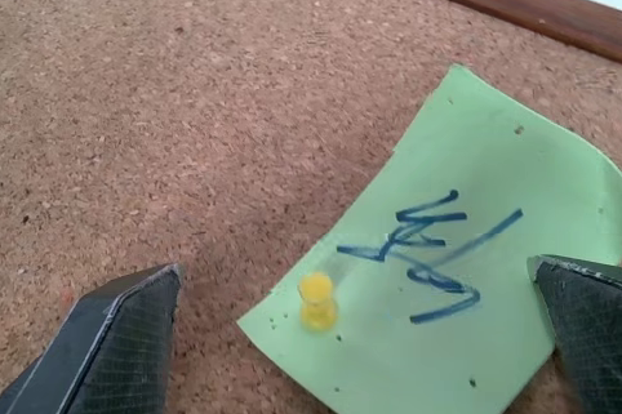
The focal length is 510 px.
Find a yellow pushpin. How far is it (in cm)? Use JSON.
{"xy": [320, 312], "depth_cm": 10.4}
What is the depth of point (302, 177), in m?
0.127
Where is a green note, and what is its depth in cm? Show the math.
Position in the image: (440, 334)
Edges: (361, 193), (550, 352)
Apparent size = √((550 - 361)² + (352 - 193)²) = 247 px
True size ≈ 5.3 cm
Depth = focal length × true size / apparent size = 510 × 5.3 / 247 = 10.9 cm
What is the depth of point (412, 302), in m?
0.106
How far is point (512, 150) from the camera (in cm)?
11.7
